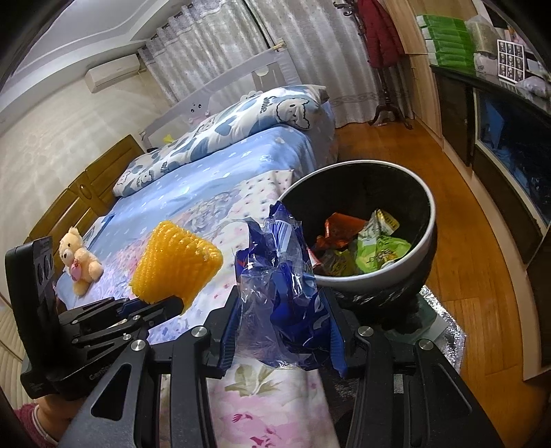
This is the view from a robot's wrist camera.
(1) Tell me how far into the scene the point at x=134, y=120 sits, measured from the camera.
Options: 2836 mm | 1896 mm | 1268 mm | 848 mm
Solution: 1896 mm
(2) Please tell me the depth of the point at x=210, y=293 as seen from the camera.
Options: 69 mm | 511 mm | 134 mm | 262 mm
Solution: 262 mm
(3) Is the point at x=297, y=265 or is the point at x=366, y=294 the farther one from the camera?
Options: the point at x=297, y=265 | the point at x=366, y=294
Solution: the point at x=366, y=294
